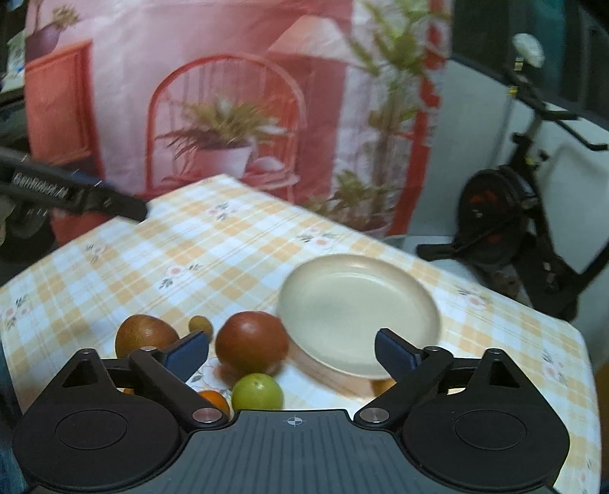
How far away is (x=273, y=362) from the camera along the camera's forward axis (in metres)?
0.244

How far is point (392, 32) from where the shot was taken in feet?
1.892

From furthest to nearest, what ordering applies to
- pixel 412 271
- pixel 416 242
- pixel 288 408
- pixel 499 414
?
pixel 416 242, pixel 412 271, pixel 288 408, pixel 499 414

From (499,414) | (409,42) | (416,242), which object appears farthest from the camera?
(416,242)

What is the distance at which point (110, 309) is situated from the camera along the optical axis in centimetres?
31.0

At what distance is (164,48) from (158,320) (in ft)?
2.014

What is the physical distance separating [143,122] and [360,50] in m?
0.603

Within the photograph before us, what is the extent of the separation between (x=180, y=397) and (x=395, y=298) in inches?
13.33

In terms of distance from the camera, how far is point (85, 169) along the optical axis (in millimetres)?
552

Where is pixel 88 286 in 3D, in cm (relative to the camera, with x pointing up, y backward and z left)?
(-3.0, -33.7, 29.4)

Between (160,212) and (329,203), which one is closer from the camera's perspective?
(160,212)

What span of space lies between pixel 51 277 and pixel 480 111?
5.748 ft

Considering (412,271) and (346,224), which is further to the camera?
(346,224)

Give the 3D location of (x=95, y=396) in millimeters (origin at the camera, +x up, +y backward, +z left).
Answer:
(-33, -54, 50)

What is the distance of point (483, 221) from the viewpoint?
3.634 ft

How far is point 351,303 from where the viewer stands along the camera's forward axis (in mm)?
349

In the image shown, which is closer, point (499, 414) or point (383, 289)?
point (499, 414)

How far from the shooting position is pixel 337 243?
1.535ft

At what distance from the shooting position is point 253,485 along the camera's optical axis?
3.7cm

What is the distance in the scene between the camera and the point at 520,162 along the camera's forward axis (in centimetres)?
84.6

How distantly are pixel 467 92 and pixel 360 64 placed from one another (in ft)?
2.716

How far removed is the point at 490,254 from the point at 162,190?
4.428ft

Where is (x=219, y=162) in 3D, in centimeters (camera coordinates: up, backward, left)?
(27.0, -69.2, 18.7)
